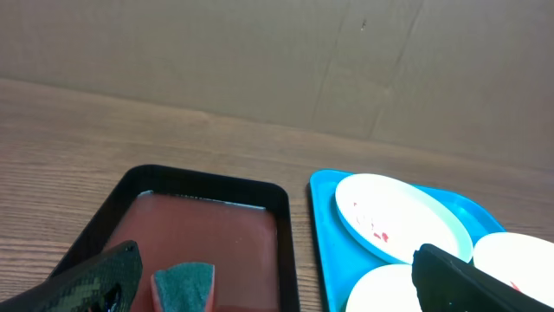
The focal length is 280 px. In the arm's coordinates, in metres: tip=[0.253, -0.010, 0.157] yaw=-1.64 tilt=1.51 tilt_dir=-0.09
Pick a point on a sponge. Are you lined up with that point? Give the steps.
Sponge: pixel (182, 284)
Where the gripper would land if lowered straight down: below the picture
Gap right in the picture ~ -0.046 m
Gap up in the picture ~ 0.082 m
Picture right, in the arm's axes = (cos(yaw), sin(yaw)) = (cos(-1.64), sin(-1.64)) = (-0.069, -0.998)
Picture up, in the arm's axes = (-sin(yaw), cos(yaw)) = (0.998, -0.069)
Move = gap right * picture right + gap up * picture up = -0.046 * (-0.069, -0.998) + 0.082 * (0.998, -0.069) = (0.085, 0.040) m
New position = tip + move = (0.253, -0.010) + (0.085, 0.040) = (0.338, 0.030) m
Length of the move = sqrt(0.085**2 + 0.040**2) = 0.094 m
Lined up (within 0.02 m)? 0.094 >= 0.02, so no
